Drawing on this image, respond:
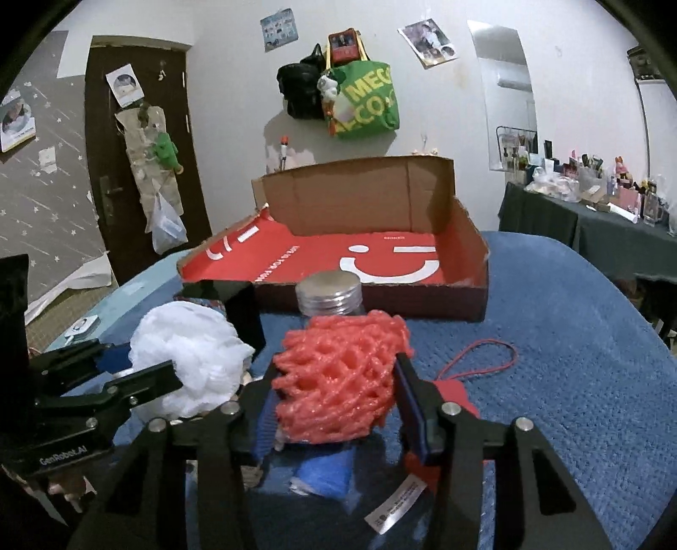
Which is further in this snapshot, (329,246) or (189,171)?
(189,171)

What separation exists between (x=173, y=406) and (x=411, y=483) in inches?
5.58

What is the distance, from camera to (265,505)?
102 mm

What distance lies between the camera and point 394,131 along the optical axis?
3.525 feet

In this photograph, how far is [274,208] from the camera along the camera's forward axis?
0.495 meters

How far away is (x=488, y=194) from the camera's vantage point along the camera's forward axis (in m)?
1.102

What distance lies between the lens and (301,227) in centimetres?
50.2

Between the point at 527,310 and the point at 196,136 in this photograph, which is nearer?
the point at 527,310

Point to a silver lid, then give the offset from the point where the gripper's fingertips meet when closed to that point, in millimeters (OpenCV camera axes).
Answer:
(330, 292), offset (-6, -37, 19)

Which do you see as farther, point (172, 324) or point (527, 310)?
point (527, 310)

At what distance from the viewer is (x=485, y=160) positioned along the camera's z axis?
1018mm

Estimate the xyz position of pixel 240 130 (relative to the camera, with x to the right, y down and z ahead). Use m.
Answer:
(-0.585, -0.971, 1.240)

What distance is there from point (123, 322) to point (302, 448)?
14.47 inches

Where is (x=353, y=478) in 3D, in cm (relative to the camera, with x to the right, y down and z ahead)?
(0.8, 10.2, 11.7)

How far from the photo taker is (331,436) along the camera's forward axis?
0.098 meters

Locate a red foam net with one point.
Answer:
(343, 339)

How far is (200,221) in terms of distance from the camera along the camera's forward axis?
1.527 meters

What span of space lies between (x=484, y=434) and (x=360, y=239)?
41.0 cm

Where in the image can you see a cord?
(478,360)

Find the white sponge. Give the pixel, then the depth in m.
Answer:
(191, 364), 0.128 m

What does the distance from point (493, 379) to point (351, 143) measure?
1298 millimetres
